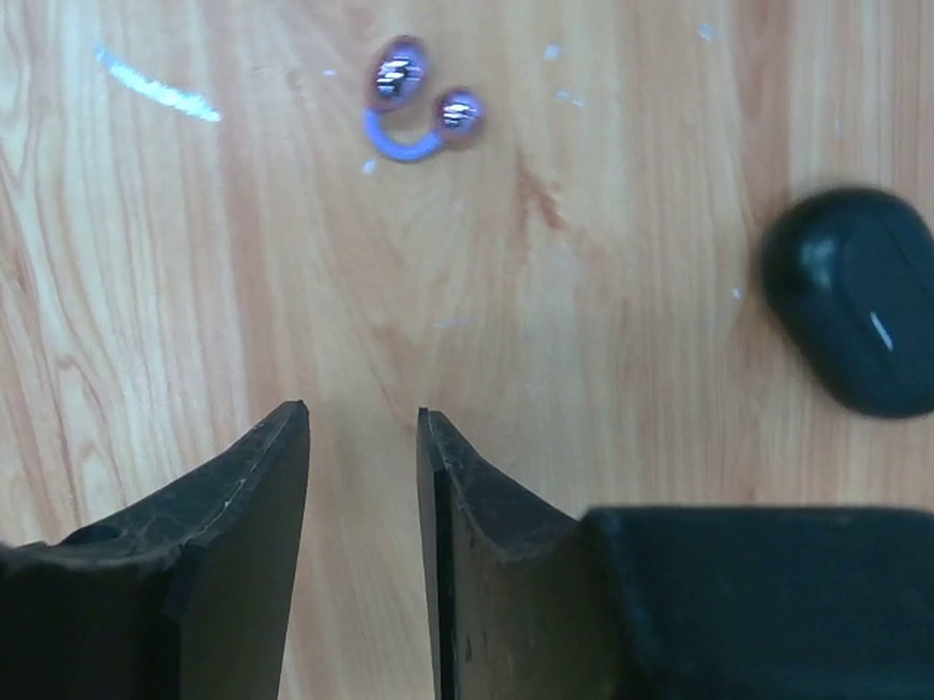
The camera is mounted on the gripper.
how much left or right till im lined up with the glossy purple earbud located at 402,69
Answer:
1.0 centimeters to the right, more or less.
Determine the axial distance between the fingertips and the glossy purple earbud located at 402,69.
Answer:
Still 6.9 centimeters.
